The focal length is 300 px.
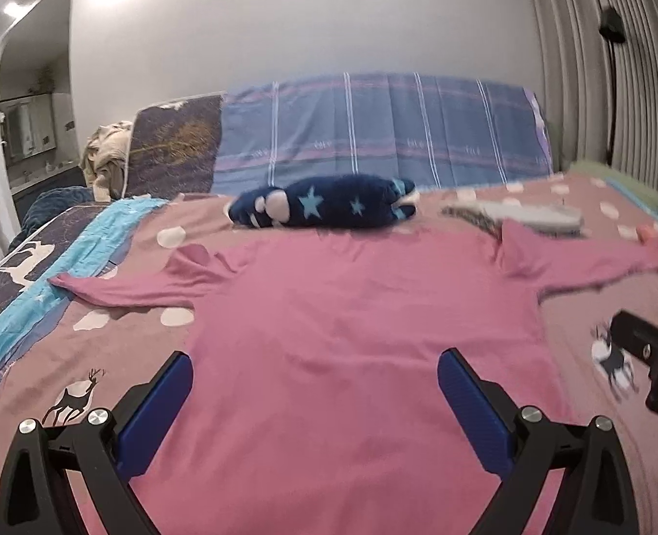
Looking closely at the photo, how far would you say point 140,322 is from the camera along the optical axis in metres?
0.339

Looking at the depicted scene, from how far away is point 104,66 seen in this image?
3.410ft

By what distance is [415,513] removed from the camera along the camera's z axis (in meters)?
0.133

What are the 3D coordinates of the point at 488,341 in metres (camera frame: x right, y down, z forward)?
(0.157, 0.073, 0.259)

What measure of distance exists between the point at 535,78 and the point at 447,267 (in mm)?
1588

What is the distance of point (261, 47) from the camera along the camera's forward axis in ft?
3.548

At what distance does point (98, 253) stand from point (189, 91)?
1030 millimetres

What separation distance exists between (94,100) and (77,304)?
155.2cm

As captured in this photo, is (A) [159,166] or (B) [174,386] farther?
(A) [159,166]

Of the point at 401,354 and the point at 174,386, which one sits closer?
the point at 174,386

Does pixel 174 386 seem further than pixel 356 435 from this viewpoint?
No

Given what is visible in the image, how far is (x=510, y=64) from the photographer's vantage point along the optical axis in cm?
107.1

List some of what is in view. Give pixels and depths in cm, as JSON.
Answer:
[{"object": "pink long-sleeved shirt", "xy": [345, 341], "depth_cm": 28.1}]

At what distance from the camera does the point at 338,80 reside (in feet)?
3.555

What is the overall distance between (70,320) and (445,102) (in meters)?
1.399

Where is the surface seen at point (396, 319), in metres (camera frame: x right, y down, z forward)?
(0.071, 0.054, 0.304)

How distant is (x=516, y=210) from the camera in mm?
470

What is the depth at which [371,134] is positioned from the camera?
106.0cm
